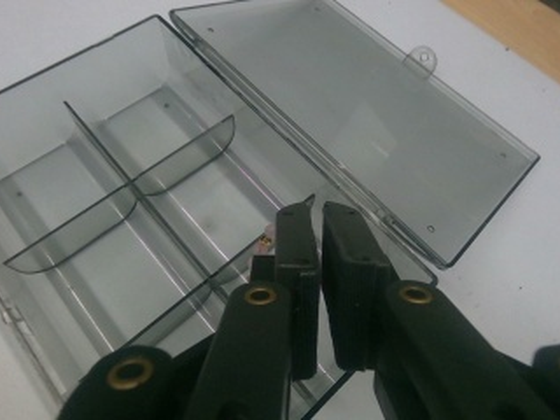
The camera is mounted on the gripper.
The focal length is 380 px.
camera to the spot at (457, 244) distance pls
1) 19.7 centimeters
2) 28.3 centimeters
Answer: 1
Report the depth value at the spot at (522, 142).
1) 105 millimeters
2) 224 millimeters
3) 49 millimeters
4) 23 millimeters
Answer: 2
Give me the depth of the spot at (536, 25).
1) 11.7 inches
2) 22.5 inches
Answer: 1
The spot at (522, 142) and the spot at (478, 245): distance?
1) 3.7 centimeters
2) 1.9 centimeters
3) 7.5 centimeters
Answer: 3
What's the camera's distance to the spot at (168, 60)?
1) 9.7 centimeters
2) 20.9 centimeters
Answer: 2
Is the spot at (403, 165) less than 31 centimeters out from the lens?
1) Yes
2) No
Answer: 1
